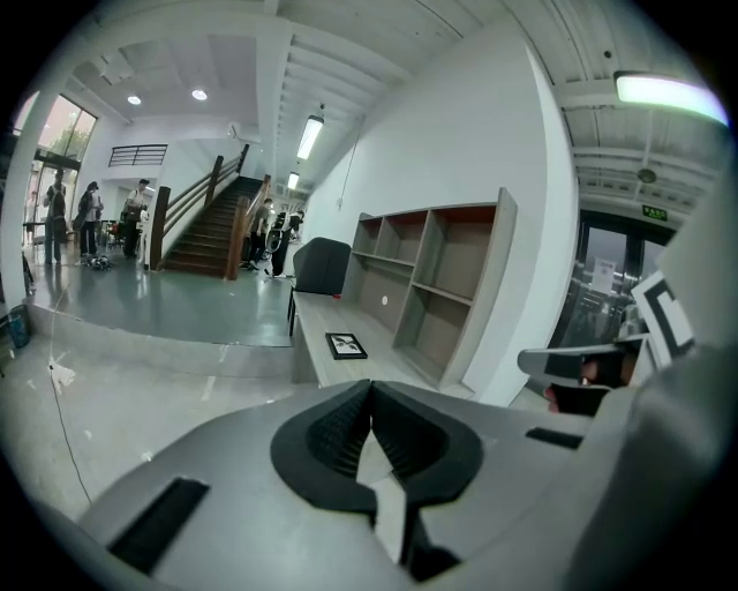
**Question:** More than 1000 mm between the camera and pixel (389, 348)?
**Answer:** no

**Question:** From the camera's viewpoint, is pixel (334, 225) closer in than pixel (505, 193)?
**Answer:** no

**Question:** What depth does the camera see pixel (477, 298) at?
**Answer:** Estimated at 405 mm.

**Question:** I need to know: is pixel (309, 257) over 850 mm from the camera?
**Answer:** yes

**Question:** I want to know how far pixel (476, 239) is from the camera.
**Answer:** Its depth is about 535 mm.

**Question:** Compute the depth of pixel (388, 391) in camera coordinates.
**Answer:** Estimated at 92 mm.

